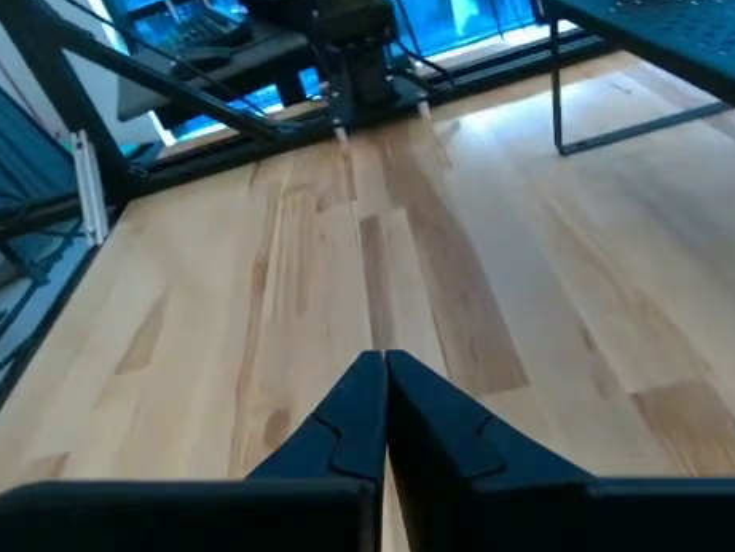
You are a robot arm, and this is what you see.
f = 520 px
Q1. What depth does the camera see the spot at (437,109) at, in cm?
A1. 64.3 cm.

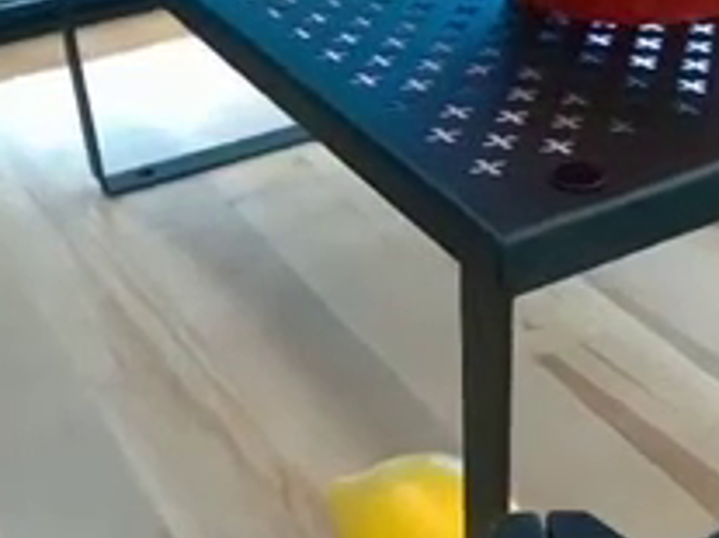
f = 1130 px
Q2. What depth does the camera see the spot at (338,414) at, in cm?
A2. 36.7 cm.

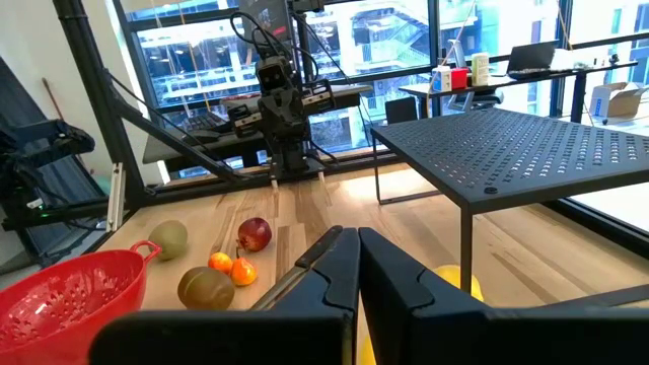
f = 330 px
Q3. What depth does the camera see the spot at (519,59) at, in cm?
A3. 253.4 cm.

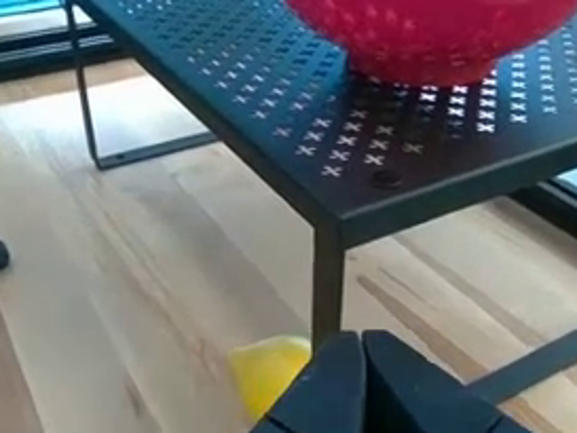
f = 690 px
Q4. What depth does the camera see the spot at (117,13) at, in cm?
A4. 35.4 cm.

